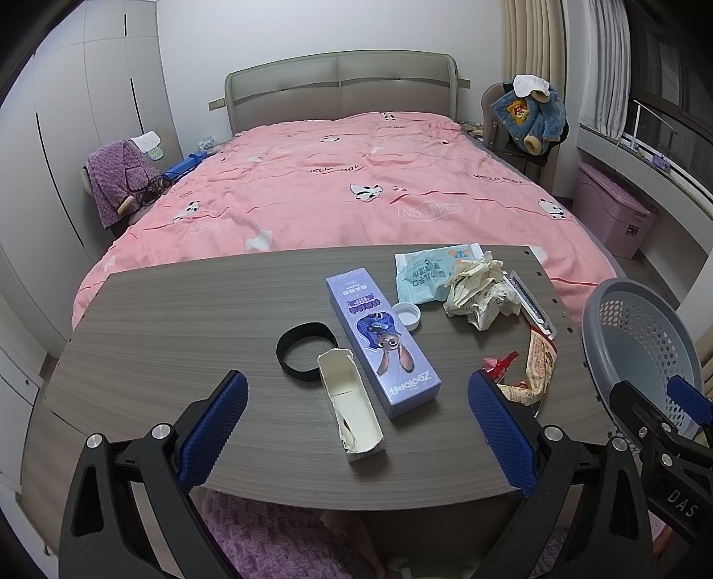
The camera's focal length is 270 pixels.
### Point to the purple toothpaste box.
<379, 339>

### Point to a torn-open white carton, then give the depth in inches.
<352, 405>, 7 inches

### At which pixel can you see a crumpled paper wad, and how far away, in inches?
<478, 289>, 9 inches

